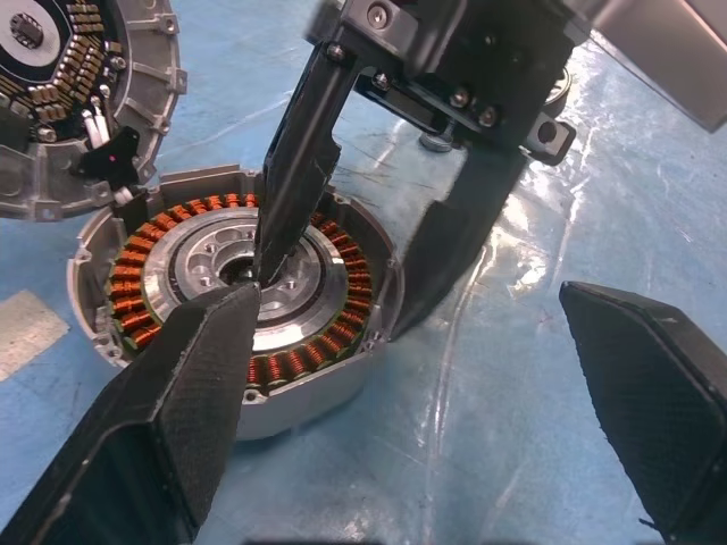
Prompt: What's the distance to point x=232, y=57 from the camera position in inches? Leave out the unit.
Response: 11.8

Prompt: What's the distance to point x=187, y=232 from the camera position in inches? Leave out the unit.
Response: 5.4

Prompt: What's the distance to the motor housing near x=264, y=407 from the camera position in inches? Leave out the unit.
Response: 4.3

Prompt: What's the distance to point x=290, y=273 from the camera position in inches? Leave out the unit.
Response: 5.4

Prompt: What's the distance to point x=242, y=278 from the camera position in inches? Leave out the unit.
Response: 5.7

